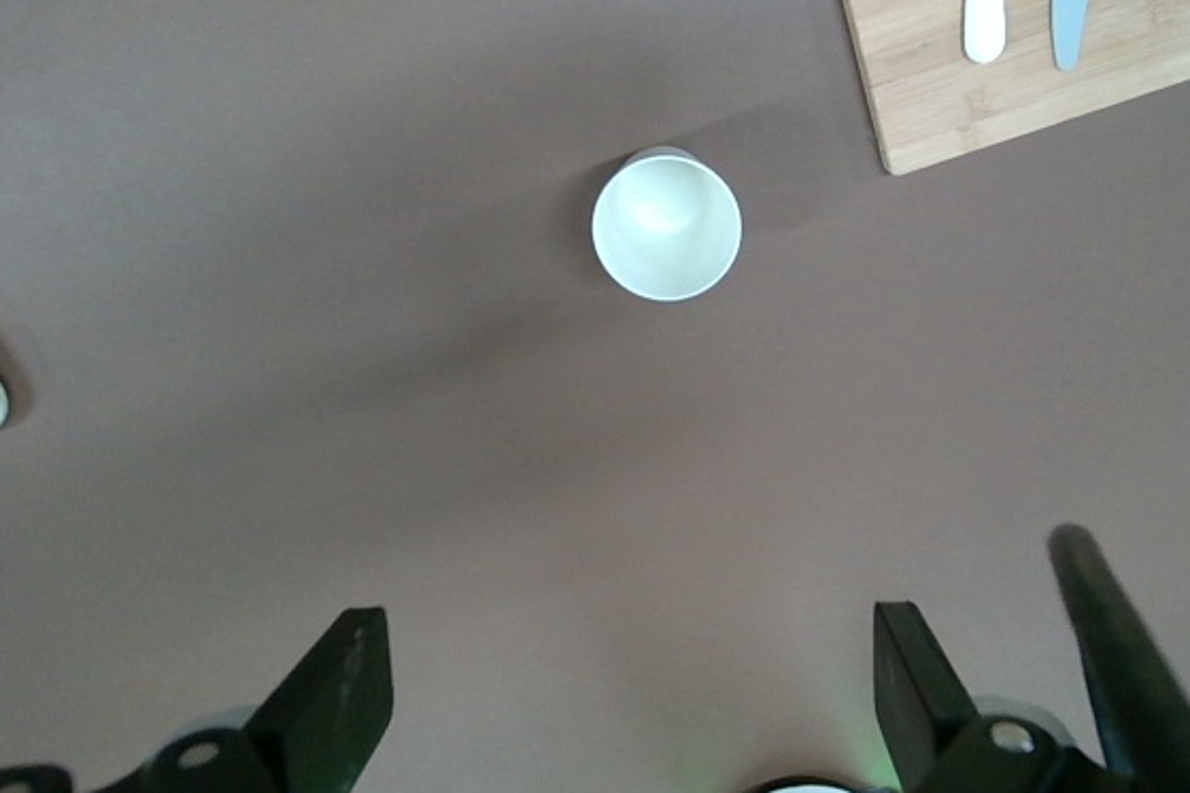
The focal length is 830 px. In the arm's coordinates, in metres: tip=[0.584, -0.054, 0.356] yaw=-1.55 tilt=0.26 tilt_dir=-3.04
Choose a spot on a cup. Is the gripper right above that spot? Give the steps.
Cup: pixel (668, 217)
Where the gripper would land: (644, 210)
Error right in the image ~ 0.013 m
Error up in the image ~ -0.005 m
Image right, in the arm's axes = (cos(yaw), sin(yaw)) = (cos(-1.55), sin(-1.55)) = (0.021, -1.000)
Image up, in the arm's axes = (-sin(yaw), cos(yaw)) = (1.000, 0.021)
Move = error right * image right + error up * image up = 0.013 * (0.021, -1.000) + (-0.005) * (1.000, 0.021) = (-0.005, -0.013) m
Goal = tip + move = (0.584, -0.054) + (-0.005, -0.013) = (0.579, -0.067) m
Length of the move = sqrt((-0.005)**2 + (-0.013)**2) = 0.014 m
Lined up (within 0.02 m)? 0.014 < 0.02, so yes
